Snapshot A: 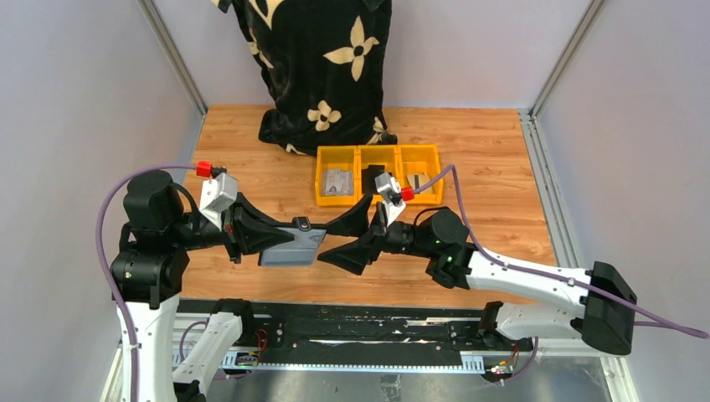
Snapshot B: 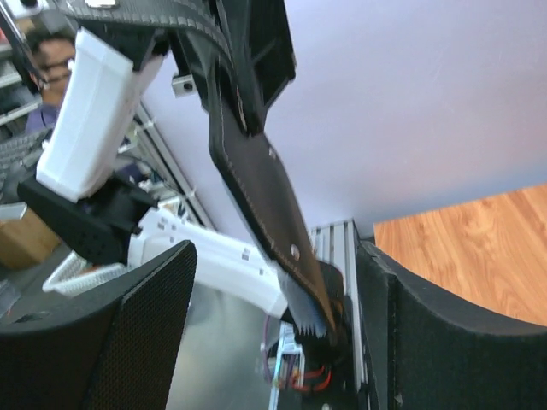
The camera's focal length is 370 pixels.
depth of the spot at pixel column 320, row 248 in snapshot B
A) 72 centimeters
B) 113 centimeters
A
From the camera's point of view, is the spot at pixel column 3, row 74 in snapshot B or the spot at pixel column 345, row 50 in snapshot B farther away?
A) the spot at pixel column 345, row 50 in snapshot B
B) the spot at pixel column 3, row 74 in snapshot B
B
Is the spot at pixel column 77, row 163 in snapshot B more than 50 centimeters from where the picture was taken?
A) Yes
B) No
B
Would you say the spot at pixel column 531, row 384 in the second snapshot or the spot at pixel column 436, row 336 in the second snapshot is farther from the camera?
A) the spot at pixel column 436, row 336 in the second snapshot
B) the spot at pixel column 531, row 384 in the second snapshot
A
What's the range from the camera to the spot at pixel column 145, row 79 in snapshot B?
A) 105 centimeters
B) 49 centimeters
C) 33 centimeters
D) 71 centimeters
C
